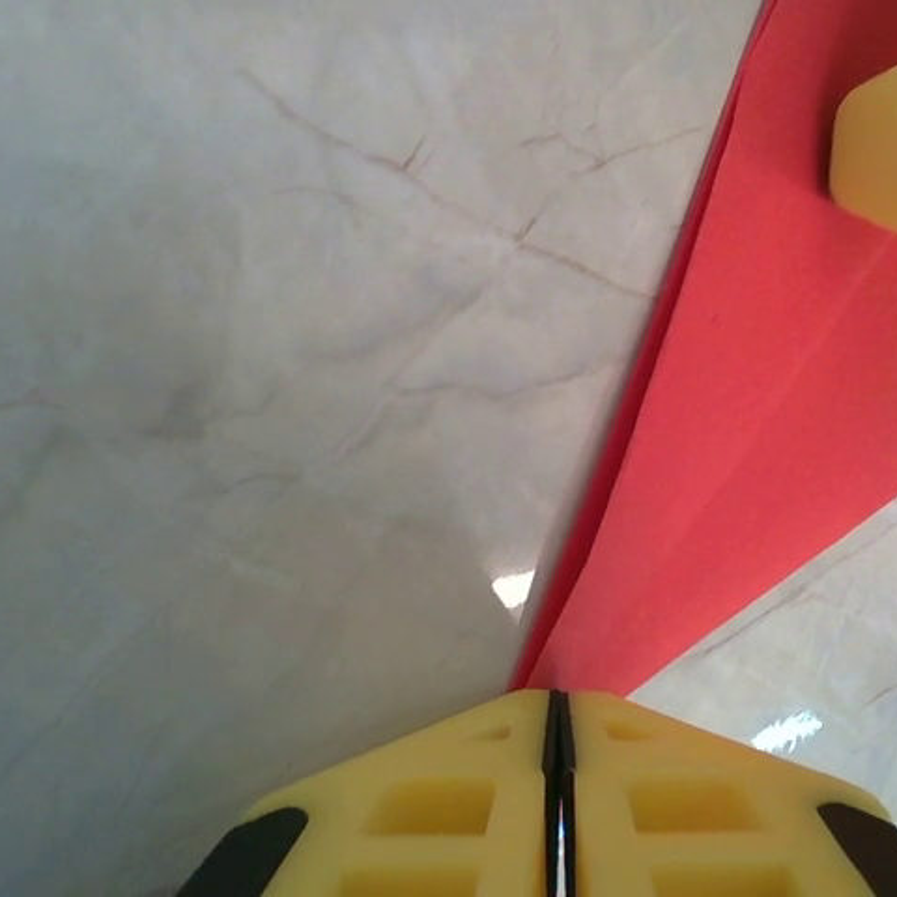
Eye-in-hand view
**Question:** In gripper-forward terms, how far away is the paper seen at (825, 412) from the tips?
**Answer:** 0.039 meters.

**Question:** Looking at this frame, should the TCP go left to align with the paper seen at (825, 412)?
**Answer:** No.

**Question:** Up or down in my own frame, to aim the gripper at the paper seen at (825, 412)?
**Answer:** Up.

